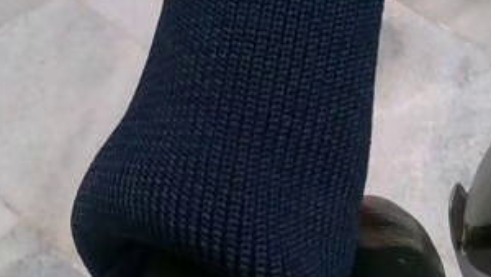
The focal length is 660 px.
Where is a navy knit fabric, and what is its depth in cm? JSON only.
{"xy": [229, 169], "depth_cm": 6.4}
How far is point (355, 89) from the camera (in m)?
0.075
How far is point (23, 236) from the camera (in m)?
0.885
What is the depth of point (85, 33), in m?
1.006
